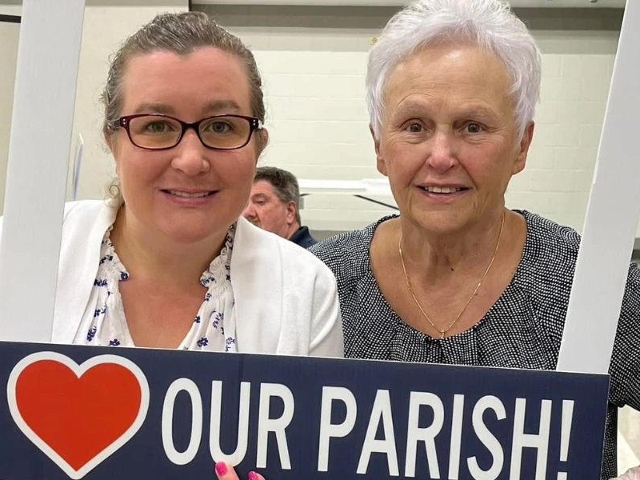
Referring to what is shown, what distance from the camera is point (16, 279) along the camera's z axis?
67 centimetres

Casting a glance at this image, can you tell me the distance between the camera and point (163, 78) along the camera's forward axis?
91 centimetres

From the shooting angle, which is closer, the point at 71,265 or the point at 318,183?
the point at 71,265

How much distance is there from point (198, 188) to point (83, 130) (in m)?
6.27

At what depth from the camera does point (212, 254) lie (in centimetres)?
111

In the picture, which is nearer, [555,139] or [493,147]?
[493,147]

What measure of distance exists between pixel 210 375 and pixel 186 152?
327mm

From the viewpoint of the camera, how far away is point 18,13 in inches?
269

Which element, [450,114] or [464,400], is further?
[450,114]

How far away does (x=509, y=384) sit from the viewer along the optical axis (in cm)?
66

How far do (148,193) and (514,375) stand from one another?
533mm

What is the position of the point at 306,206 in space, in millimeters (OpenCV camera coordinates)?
(-128, -331, 6882)

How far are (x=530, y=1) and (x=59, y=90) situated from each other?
626 cm

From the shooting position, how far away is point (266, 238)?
1.12 m

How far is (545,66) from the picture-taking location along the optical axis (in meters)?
6.69

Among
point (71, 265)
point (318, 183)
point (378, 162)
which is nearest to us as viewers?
point (71, 265)

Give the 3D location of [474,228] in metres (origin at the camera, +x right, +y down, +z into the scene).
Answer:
(0.27, -0.02, 1.25)

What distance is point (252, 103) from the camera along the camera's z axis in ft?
3.35

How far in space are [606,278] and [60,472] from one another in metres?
0.56

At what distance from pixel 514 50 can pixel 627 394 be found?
0.62m

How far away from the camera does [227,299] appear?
1.06m

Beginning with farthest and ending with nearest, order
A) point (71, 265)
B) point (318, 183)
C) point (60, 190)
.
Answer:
1. point (318, 183)
2. point (71, 265)
3. point (60, 190)

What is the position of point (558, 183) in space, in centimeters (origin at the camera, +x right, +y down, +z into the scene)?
(228, -54, 674)
